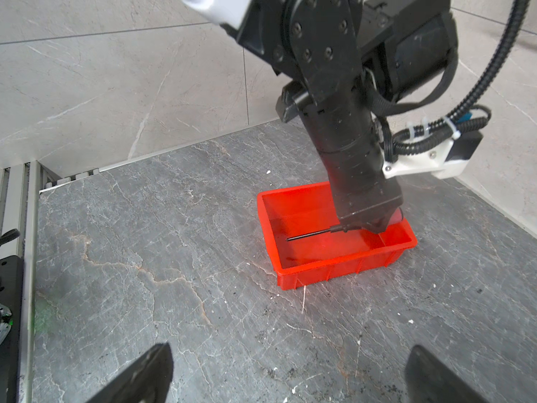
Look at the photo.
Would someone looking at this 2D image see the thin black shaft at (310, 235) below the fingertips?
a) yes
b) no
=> b
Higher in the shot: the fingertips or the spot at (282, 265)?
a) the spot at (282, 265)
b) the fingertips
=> a
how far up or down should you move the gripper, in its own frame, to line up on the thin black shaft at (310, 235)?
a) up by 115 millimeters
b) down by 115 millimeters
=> b
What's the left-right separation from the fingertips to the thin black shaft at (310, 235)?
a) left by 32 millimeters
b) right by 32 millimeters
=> b
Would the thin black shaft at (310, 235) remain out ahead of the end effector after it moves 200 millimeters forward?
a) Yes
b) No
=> a
